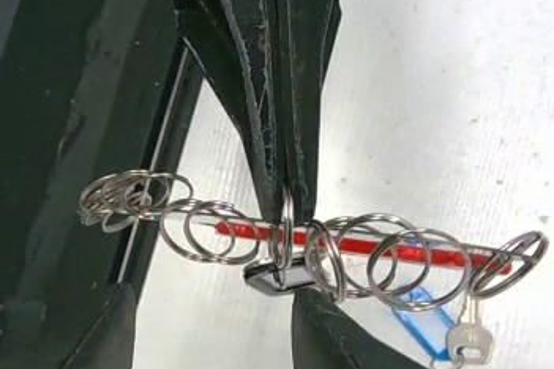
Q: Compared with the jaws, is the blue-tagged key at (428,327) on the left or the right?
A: right
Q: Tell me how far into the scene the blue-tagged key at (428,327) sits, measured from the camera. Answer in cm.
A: about 35cm
